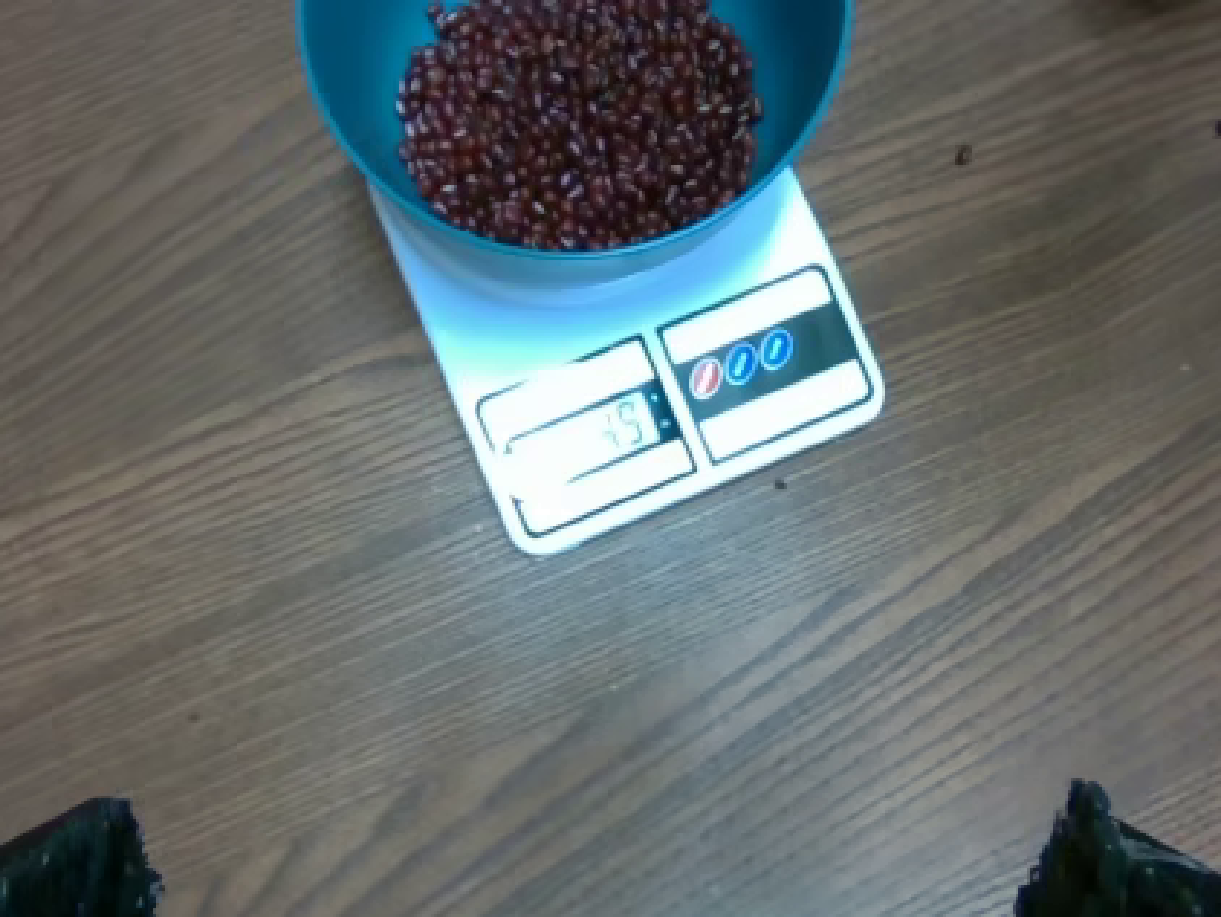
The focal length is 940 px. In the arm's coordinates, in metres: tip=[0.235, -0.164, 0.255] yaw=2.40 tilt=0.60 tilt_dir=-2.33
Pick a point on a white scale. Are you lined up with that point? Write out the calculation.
White scale: pixel (649, 380)
Where the gripper would land, going straight down: (597, 713)
Gap right in the image ~ 0.018 m
Gap up in the image ~ 0.124 m
Image right, in the arm's axes = (cos(yaw), sin(yaw)) = (cos(2.40), sin(2.40)) = (-0.737, 0.675)
Image up, in the arm's axes = (-sin(yaw), cos(yaw)) = (-0.675, -0.737)
Move = gap right * image right + gap up * image up = 0.018 * (-0.737, 0.675) + 0.124 * (-0.675, -0.737) = (-0.097, -0.079) m
Goal = tip + move = (0.235, -0.164) + (-0.097, -0.079) = (0.138, -0.243) m
Length of the move = sqrt((-0.097)**2 + (-0.079)**2) = 0.125 m
Lined up (within 0.02 m)? 0.125 >= 0.02, so no
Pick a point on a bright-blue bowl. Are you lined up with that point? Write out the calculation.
Bright-blue bowl: pixel (797, 85)
Where the gripper would land, going straight down: (597, 713)
Gap right in the image ~ 0.065 m
Gap up in the image ~ 0.212 m
Image right, in the arm's axes = (cos(yaw), sin(yaw)) = (cos(2.40), sin(2.40)) = (-0.737, 0.675)
Image up, in the arm's axes = (-sin(yaw), cos(yaw)) = (-0.675, -0.737)
Move = gap right * image right + gap up * image up = 0.065 * (-0.737, 0.675) + 0.212 * (-0.675, -0.737) = (-0.191, -0.112) m
Goal = tip + move = (0.235, -0.164) + (-0.191, -0.112) = (0.044, -0.276) m
Length of the move = sqrt((-0.191)**2 + (-0.112)**2) = 0.221 m
Lined up (within 0.02 m)? 0.221 >= 0.02, so no
